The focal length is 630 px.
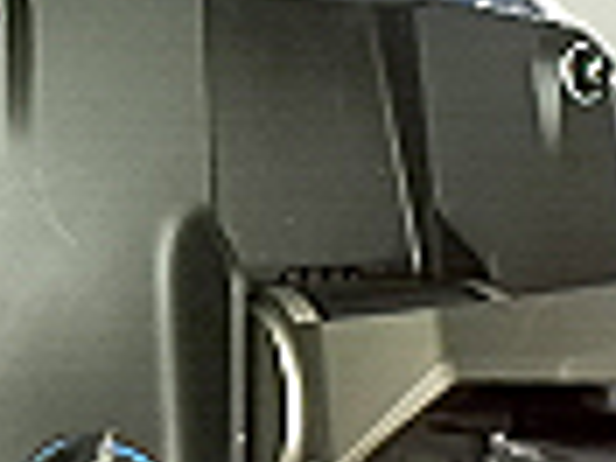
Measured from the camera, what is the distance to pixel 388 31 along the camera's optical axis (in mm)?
571

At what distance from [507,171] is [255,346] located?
0.995ft

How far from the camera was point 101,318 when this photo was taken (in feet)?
1.241

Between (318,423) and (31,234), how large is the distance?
0.203m

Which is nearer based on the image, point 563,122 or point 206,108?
point 206,108

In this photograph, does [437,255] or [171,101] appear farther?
[437,255]

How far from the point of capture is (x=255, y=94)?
0.504m

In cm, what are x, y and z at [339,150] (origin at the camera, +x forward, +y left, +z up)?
(52.9, -2.4, 6.7)

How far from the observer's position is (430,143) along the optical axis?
0.536 m

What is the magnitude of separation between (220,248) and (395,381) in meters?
0.145

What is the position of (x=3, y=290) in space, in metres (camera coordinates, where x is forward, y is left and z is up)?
(0.351, 0.182, -0.036)

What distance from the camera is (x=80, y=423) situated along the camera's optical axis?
36.2 cm

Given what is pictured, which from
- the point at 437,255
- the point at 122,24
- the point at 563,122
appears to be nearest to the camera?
the point at 122,24

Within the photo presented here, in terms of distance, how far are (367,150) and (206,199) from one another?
0.569 feet

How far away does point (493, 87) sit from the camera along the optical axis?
579mm

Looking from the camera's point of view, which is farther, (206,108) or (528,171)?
(528,171)

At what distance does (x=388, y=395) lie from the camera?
303mm

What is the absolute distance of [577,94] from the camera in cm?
62.0

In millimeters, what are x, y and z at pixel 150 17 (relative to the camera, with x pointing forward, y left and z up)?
(430, 111, 152)

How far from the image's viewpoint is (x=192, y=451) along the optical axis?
15.18 inches

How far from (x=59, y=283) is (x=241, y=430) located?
0.143 meters

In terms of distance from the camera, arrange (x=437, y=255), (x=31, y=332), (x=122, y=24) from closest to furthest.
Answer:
(x=31, y=332) → (x=122, y=24) → (x=437, y=255)

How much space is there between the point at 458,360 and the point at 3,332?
0.822 ft
